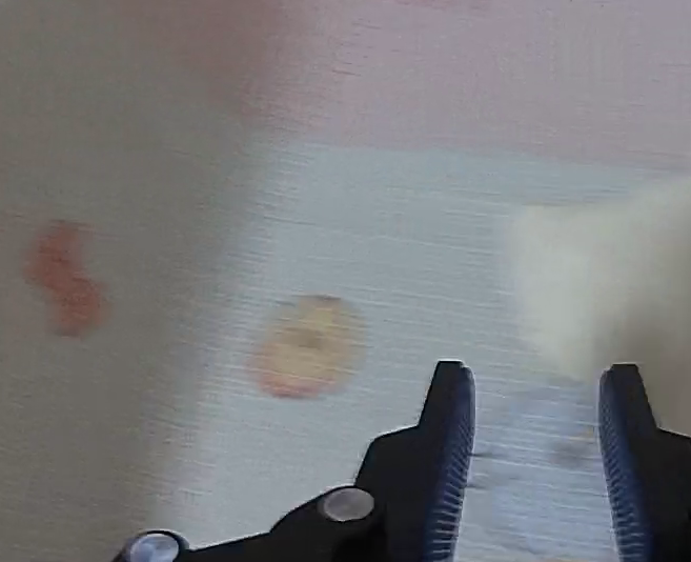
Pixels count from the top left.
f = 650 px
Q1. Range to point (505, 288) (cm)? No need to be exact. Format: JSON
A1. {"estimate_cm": 33}

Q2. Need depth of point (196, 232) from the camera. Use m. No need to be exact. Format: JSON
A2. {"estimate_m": 0.37}

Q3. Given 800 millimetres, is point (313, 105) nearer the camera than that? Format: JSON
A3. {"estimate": true}

